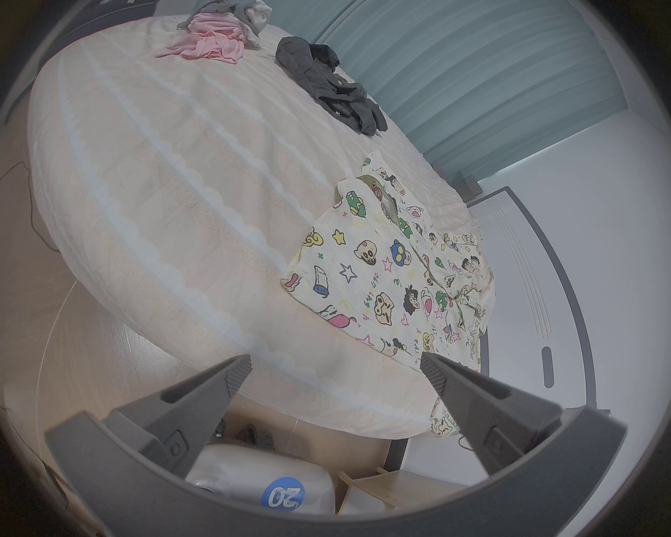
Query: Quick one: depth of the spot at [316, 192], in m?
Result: 0.243 m
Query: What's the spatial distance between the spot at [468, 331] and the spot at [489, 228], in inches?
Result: 35.0 in
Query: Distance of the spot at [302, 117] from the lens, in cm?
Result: 28.8 cm
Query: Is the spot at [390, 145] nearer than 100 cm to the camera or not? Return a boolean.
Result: true
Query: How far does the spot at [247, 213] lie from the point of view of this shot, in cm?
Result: 16.7 cm
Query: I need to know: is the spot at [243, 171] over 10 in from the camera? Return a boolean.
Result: false
